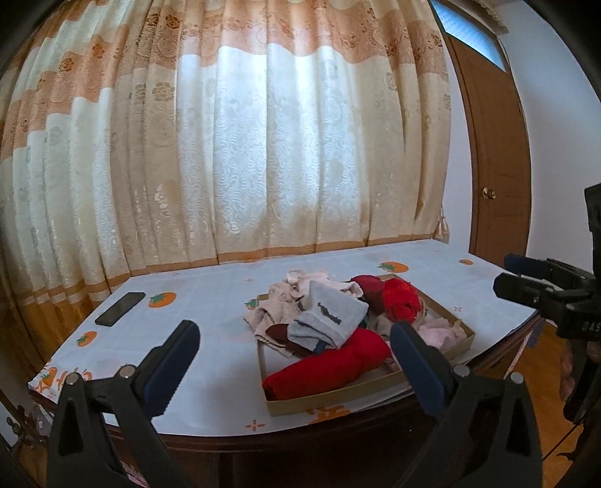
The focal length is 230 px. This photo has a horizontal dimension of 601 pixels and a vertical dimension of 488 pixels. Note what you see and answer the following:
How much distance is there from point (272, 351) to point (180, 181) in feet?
1.773

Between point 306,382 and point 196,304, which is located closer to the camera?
point 306,382

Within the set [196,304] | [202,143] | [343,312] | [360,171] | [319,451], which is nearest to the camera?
[319,451]

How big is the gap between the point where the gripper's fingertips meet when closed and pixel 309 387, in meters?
0.135

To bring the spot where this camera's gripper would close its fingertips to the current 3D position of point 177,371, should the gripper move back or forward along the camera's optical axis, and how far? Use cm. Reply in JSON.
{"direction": "back", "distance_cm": 5.4}

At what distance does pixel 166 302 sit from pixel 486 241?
145.5cm

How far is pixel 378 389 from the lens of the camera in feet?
0.735

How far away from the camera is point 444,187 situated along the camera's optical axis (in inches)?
31.51

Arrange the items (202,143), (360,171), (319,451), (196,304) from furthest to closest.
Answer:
(360,171) > (202,143) > (196,304) > (319,451)

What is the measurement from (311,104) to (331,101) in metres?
0.061

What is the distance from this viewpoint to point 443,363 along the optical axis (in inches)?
2.62

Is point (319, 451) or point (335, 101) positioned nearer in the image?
point (319, 451)

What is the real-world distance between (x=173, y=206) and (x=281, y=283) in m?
0.455

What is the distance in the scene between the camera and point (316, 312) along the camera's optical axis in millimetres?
266

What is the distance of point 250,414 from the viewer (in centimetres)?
21.6

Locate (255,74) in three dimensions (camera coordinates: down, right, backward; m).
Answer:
(-0.546, -0.115, -0.520)

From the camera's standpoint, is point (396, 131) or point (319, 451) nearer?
point (319, 451)

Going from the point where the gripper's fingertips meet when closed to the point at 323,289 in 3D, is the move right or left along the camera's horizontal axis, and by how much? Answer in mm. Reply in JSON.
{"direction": "right", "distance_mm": 39}

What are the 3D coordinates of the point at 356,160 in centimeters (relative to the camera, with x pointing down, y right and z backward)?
(-30.9, 19.9, -67.0)

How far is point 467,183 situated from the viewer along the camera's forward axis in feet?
2.696

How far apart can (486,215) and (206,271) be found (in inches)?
52.80

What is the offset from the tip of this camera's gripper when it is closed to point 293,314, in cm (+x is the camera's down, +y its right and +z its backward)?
(5.3, 0.0, -20.9)

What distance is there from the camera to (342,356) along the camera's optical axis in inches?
9.37

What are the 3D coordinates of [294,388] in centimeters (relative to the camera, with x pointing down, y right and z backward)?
(13.8, 0.0, -21.3)

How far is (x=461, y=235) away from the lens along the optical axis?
893 mm

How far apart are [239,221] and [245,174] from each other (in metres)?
0.142

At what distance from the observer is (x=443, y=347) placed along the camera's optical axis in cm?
24.0
